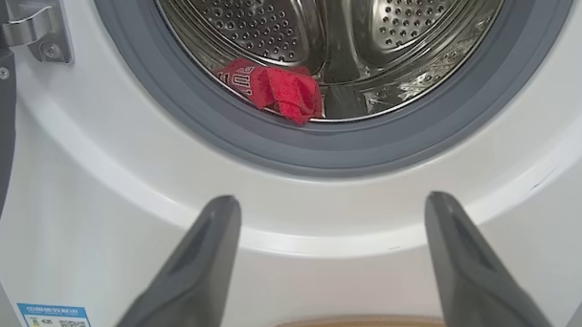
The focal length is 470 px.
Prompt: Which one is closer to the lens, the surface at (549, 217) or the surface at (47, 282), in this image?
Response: the surface at (549, 217)

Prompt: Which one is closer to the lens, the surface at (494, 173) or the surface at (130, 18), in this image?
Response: the surface at (130, 18)

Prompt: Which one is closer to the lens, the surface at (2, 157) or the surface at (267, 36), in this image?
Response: the surface at (2, 157)

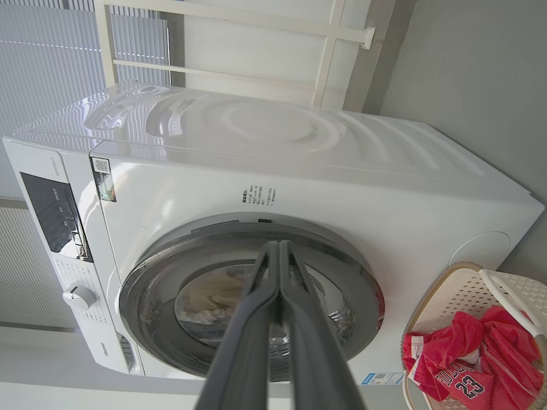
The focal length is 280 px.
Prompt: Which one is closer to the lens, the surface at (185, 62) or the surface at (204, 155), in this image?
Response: the surface at (204, 155)

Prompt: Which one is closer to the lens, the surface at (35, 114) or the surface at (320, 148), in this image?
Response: the surface at (320, 148)

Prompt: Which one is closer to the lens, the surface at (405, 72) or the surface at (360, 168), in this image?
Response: the surface at (360, 168)

